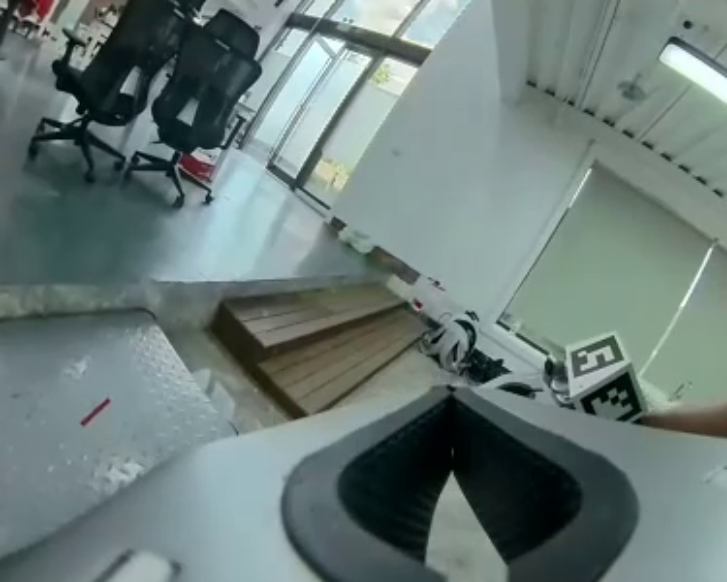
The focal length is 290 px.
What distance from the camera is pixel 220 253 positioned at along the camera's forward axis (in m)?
1.632

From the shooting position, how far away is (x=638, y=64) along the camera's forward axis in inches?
43.09

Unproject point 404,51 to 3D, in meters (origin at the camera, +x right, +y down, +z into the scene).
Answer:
(0.384, -3.363, 3.338)

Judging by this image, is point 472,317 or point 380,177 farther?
point 380,177

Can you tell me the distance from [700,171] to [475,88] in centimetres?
265.6

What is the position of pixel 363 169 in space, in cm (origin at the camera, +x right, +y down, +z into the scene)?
(-4.7, -147.6, 346.3)

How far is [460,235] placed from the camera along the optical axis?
2975 millimetres

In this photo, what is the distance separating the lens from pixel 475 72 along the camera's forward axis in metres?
2.671

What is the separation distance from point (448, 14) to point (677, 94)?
11.379 feet

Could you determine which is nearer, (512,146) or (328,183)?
(512,146)

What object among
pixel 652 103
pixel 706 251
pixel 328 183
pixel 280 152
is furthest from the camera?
pixel 280 152

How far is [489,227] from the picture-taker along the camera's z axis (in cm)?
282.0

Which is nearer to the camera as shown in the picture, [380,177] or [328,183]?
[380,177]

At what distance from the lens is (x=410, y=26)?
3.313 m

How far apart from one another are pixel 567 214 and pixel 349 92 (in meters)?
3.484

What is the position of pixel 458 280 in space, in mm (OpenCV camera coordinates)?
(1003, -101, 3032)

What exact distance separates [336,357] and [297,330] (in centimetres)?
28.4

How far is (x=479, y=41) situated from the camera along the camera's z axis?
2591 mm

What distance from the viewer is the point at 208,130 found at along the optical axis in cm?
163.7

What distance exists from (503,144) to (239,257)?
273.3cm

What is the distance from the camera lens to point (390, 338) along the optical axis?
2280mm

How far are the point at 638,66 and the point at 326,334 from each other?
2908 millimetres

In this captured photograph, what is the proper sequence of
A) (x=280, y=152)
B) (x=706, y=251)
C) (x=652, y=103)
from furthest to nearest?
(x=280, y=152) → (x=706, y=251) → (x=652, y=103)
